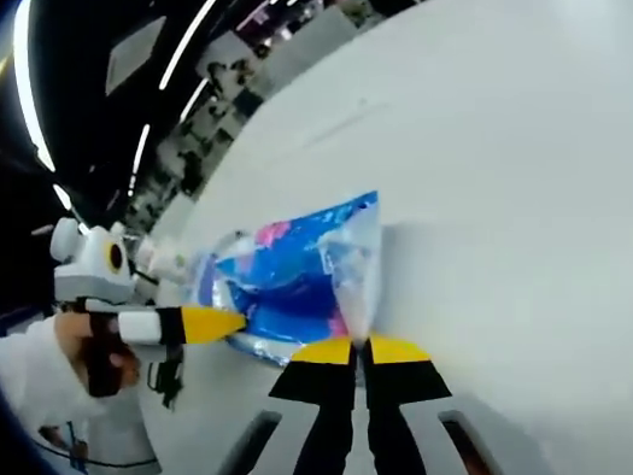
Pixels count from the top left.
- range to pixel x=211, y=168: 4440 mm.
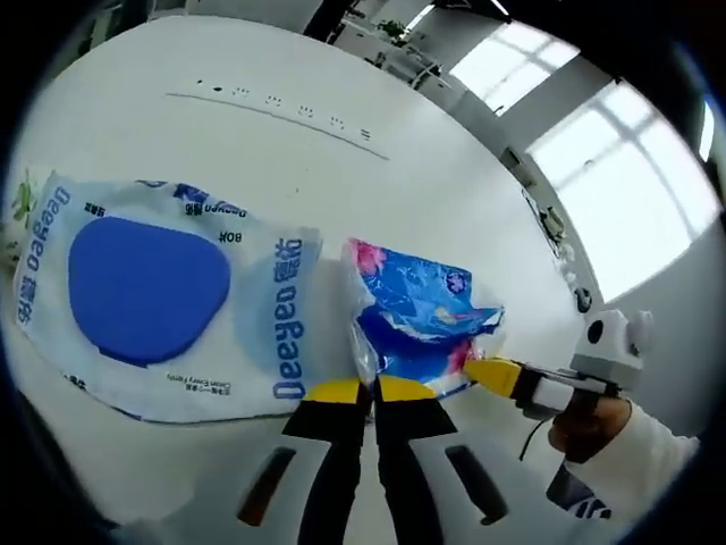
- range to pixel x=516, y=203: 707 mm.
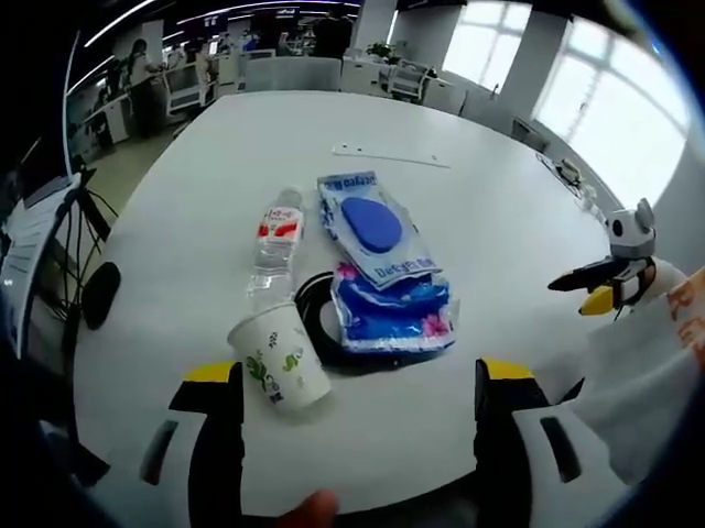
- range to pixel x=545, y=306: 316 mm.
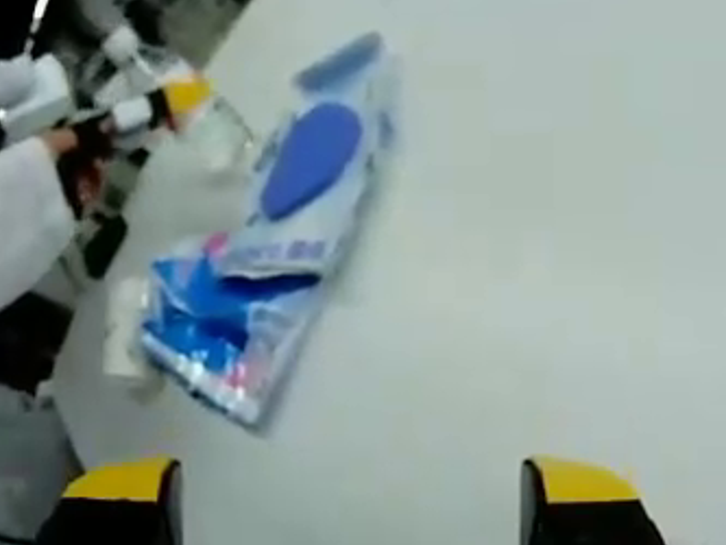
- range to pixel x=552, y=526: 74 mm.
